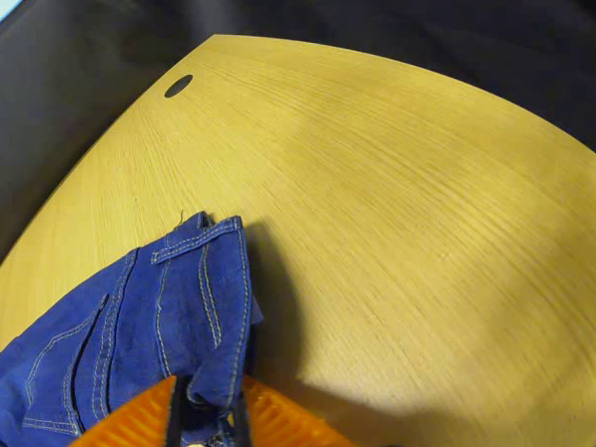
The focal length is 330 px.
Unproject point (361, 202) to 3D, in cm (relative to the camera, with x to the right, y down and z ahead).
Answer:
(3.2, -1.2, 16.0)

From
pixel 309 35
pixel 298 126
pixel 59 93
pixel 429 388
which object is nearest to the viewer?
pixel 429 388

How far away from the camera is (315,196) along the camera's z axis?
0.578 ft

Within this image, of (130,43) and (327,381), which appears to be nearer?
(327,381)

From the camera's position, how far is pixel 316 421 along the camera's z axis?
8.9 centimetres

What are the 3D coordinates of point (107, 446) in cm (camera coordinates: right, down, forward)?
(-4.9, 7.5, 6.0)

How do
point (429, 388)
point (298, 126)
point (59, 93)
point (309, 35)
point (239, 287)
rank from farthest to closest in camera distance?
point (309, 35), point (59, 93), point (298, 126), point (239, 287), point (429, 388)

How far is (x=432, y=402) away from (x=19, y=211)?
687mm

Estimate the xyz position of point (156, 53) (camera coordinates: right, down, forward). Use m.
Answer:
(-0.219, -0.347, 0.455)

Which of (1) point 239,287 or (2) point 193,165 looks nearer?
(1) point 239,287

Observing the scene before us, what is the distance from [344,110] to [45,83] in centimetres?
49.6

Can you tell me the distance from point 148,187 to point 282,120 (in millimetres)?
144

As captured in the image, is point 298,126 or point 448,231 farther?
point 298,126

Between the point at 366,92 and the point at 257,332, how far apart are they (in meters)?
0.182

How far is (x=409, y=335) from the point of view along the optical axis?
0.374 ft

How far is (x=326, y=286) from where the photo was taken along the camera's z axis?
0.142m

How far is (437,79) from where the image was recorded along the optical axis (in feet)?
0.580

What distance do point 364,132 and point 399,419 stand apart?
0.165 m

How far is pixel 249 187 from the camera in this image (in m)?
0.206

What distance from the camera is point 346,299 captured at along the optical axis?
135mm

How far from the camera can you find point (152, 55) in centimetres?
45.2

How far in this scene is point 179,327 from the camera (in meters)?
0.139

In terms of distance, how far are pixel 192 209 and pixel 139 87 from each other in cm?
41.0
